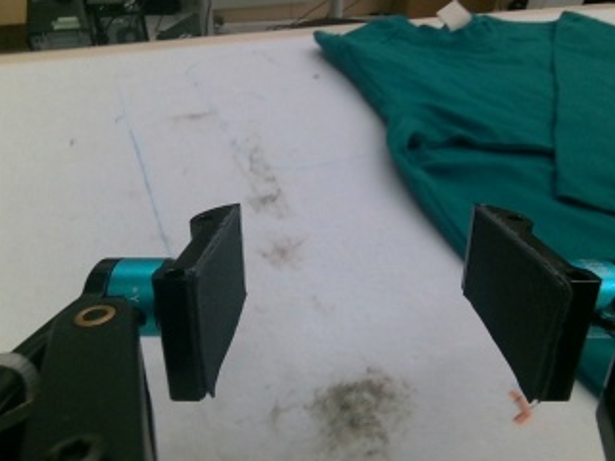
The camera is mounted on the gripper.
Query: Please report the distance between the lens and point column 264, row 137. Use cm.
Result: I'd say 25.6 cm.
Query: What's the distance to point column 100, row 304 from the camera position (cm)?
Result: Its depth is about 7.0 cm.
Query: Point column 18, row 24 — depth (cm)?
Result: It's 174.1 cm away.
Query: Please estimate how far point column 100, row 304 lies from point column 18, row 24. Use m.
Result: About 2.209 m, straight-line.
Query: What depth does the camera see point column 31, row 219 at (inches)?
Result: Roughly 7.6 in.
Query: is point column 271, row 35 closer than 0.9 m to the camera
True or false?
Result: true
